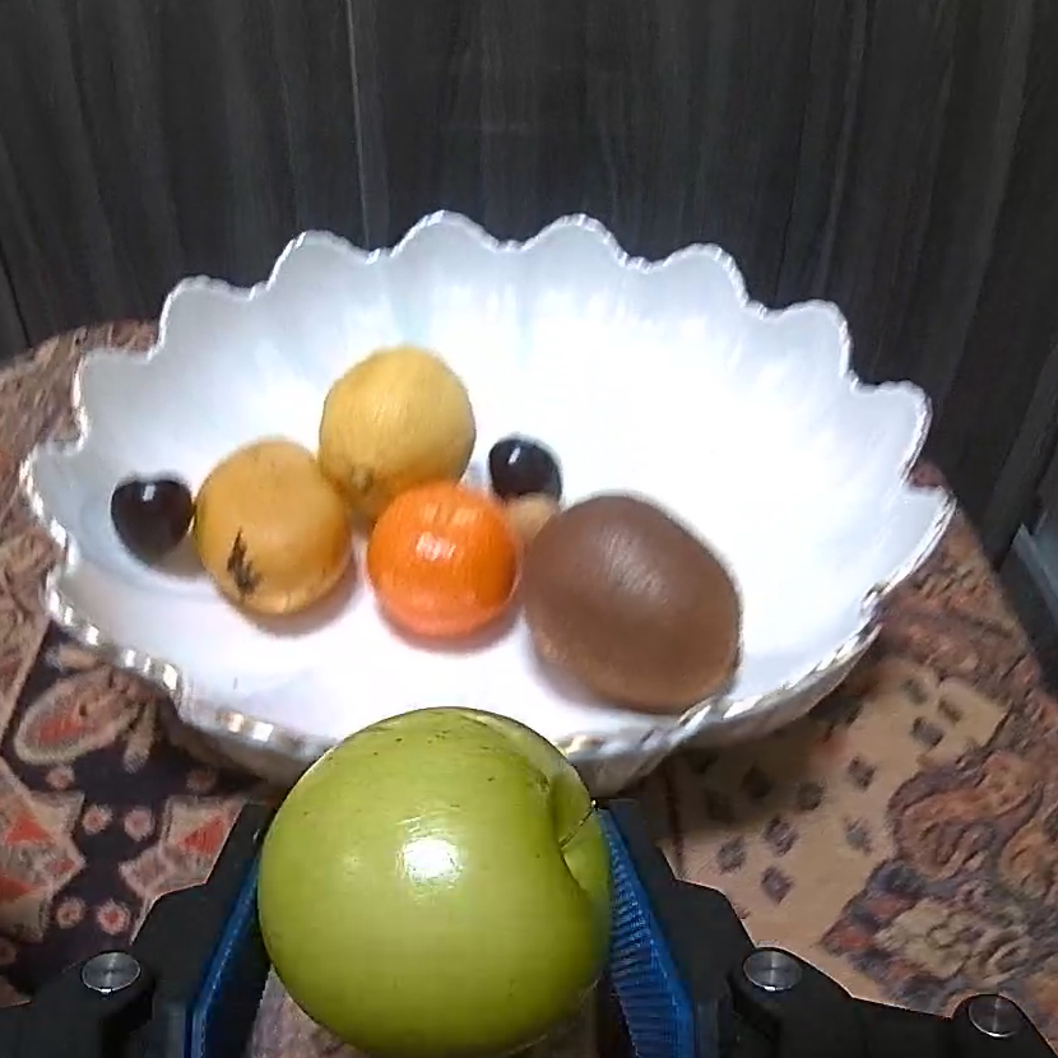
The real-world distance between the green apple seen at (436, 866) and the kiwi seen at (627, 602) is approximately 11.9 cm.
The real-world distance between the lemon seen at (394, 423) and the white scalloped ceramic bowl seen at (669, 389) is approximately 12.8 cm.
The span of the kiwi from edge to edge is 6.2 cm.
